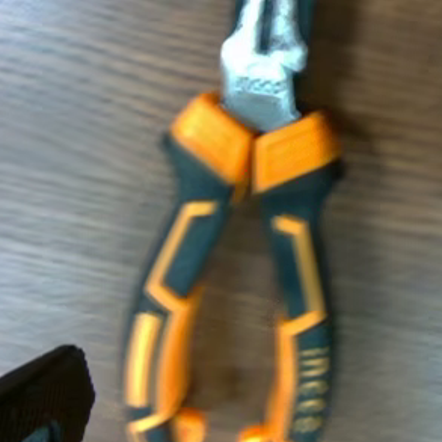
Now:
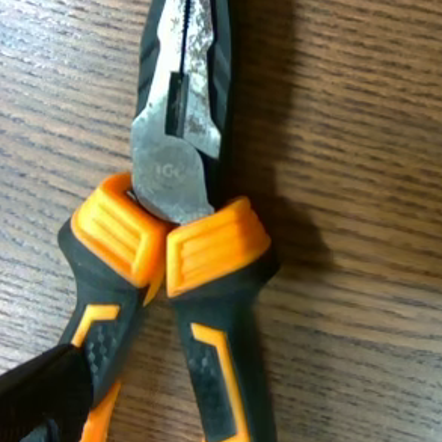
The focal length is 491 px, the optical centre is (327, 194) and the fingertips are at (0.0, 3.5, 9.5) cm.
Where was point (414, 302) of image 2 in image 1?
out of view
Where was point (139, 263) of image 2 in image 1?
[231, 164]
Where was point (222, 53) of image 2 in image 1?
out of view
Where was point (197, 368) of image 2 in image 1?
[281, 256]
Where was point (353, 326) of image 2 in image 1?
[404, 221]
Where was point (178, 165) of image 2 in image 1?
[266, 79]
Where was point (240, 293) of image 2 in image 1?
[318, 189]
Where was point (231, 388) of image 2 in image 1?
[309, 272]
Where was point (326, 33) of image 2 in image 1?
out of view
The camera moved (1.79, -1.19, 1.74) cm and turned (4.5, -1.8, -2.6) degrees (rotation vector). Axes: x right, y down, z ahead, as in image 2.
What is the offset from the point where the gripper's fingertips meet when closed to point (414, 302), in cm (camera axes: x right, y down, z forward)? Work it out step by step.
Same point in image 1: out of view, so can't triangulate
Depth: about 10.8 cm
Right of the camera = (x - centre x) * depth / focal length = (414 - 327) * 10.8 / 491 = 1.9 cm
Down from the camera = (y - centre y) * depth / focal length = (302 - 194) * 10.8 / 491 = 2.4 cm
From the fingertips = (right, down, depth) - fingertips = (1.9, 2.4, 10.8) - (0.0, 3.5, 9.5) = (1.9, -1.1, 1.3) cm
Between the fingers? no
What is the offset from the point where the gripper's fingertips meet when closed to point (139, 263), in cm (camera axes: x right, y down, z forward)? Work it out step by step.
Same point in image 1: (231, 164)
Lens distortion: small
Without the rotation = (231, 164) rotated by (-4.5, 1.8, 2.6) degrees = (248, 199)
Parallax in x = 248 - 139 = 109 px
Pixels from centre = 248 - 327 = -79 px
Depth = (focal length * move right - pixels from centre * move ahead) / parallax = (491 * 1.79 - (-79) * 1.74) / 109 = (878.89 - (-137.46)) / 109 = 1016.35 / 109 = 9.3 cm
Right of the camera = (x - centre x) * depth / focal length = (139 - 327) * 9.3 / 491 = -3.6 cm
Down from the camera = (y - centre y) * depth / focal length = (263 - 194) * 9.3 / 491 = 1.3 cm
From the fingertips = (right, down, depth) - fingertips = (-3.6, 1.3, 9.3) - (0.0, 3.5, 9.5) = (-3.6, -2.2, -0.2) cm
Between the fingers? no
